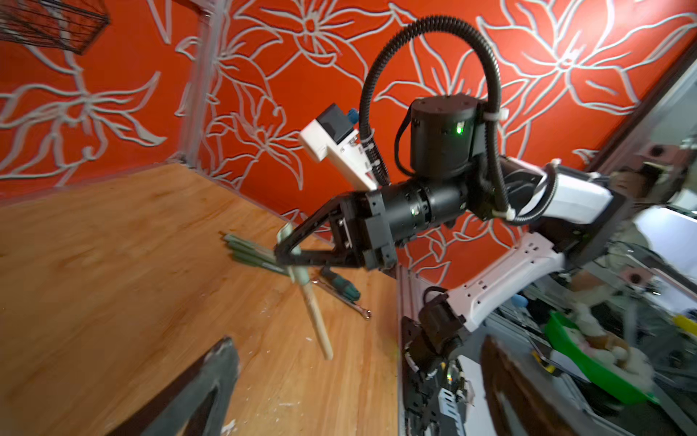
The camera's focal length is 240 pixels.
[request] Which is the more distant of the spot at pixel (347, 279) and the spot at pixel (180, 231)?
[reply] The spot at pixel (347, 279).
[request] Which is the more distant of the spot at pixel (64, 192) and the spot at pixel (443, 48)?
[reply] The spot at pixel (443, 48).
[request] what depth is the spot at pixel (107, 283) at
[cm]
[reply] 36.6 centimetres.
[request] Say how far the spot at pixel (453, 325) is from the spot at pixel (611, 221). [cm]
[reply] 26.8 centimetres.
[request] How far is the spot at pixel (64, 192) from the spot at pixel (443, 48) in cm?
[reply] 82.8 centimetres.
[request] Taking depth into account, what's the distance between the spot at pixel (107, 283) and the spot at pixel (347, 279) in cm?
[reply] 44.3 centimetres.
